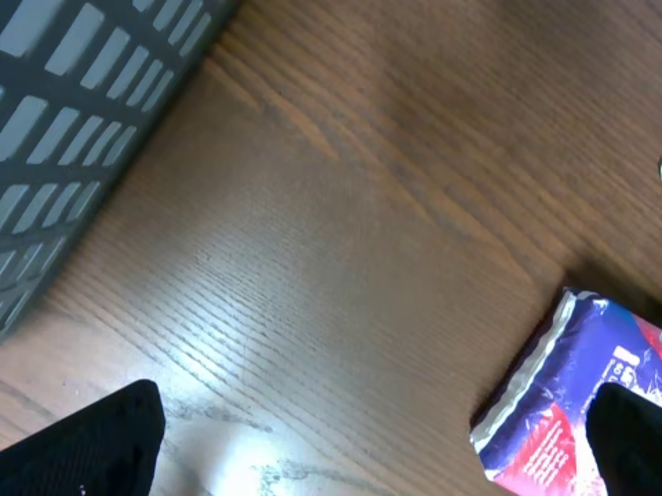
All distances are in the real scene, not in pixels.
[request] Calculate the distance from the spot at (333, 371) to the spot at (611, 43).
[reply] 29.7 cm.
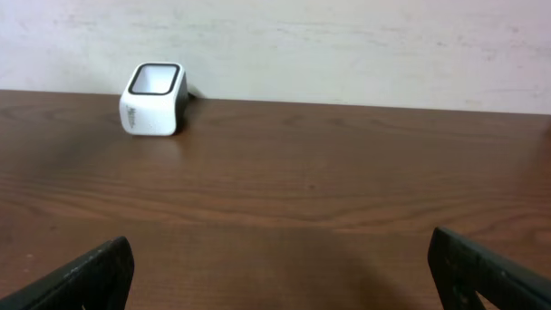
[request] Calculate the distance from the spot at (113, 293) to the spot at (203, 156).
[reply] 35.1 cm.
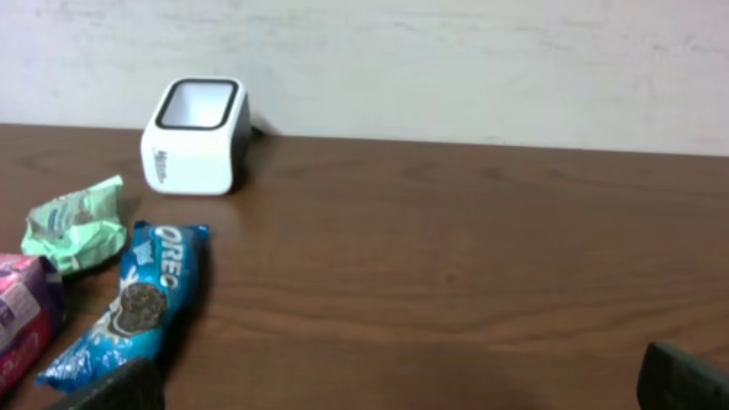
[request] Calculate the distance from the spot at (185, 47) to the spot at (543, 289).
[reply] 48.2 cm.
